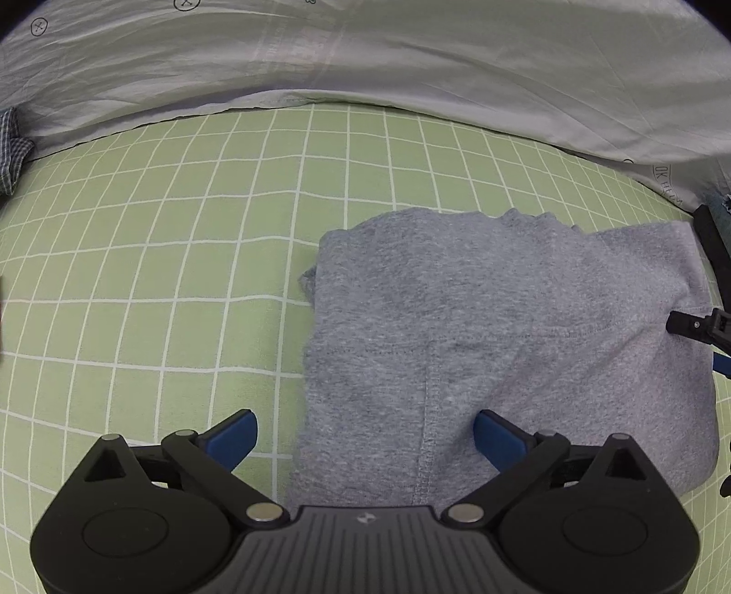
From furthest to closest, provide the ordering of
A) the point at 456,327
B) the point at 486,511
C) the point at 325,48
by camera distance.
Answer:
the point at 325,48
the point at 456,327
the point at 486,511

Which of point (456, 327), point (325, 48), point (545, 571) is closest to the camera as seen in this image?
point (545, 571)

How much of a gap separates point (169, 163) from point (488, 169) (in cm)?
30.8

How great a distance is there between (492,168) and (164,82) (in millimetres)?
368

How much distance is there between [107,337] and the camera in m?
0.183

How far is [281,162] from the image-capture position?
0.260 meters

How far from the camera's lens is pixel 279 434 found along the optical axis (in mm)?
179

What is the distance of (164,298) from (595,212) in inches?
16.92

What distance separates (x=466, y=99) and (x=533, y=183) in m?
0.130

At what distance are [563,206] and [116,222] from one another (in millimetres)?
426

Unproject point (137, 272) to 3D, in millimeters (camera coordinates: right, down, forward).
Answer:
(-163, -44, 204)

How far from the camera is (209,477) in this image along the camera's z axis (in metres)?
0.071

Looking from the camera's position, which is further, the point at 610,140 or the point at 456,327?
the point at 610,140

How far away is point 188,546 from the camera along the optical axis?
0.046 meters

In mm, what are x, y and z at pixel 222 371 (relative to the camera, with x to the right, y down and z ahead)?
(-83, 22, 187)

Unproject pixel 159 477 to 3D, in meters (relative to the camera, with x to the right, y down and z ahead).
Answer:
(-0.060, 0.043, 0.081)

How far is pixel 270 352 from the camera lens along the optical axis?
19.6 cm

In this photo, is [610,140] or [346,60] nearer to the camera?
[346,60]

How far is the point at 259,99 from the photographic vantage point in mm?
290

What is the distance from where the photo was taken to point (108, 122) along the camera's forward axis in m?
0.259

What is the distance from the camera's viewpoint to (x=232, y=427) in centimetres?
11.4

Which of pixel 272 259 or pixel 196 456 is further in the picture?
pixel 272 259

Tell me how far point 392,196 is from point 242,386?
0.184 metres
